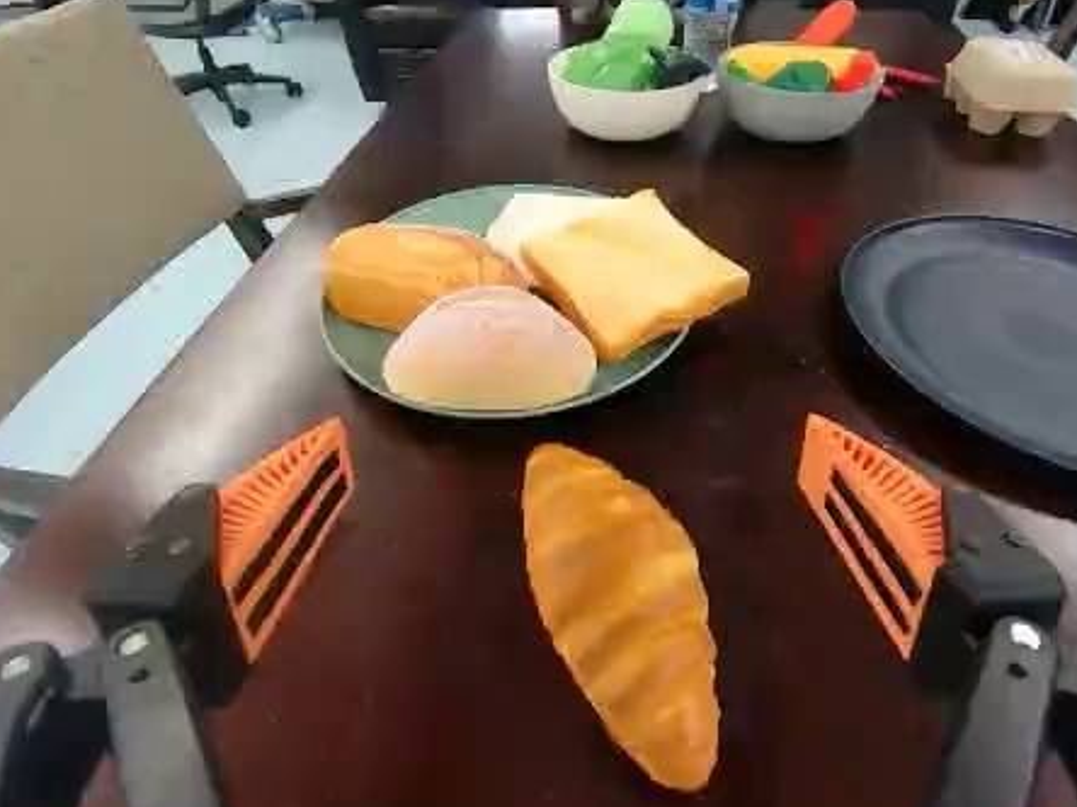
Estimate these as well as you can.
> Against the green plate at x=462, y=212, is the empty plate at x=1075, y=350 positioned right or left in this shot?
right
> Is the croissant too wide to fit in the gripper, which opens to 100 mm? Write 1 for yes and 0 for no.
0
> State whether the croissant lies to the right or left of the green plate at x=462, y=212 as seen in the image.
right
